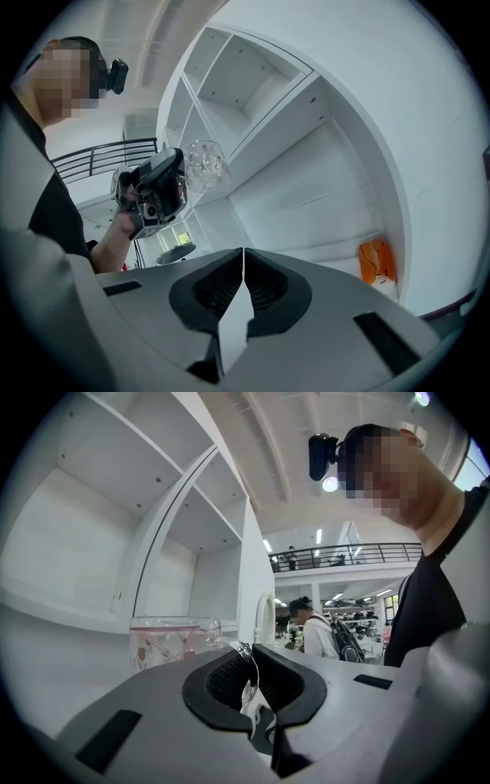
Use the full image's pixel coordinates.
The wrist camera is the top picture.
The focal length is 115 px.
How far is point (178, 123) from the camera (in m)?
0.69
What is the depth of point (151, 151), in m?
2.21
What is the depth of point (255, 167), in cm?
48.2
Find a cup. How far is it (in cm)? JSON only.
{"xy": [204, 162], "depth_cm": 20.1}
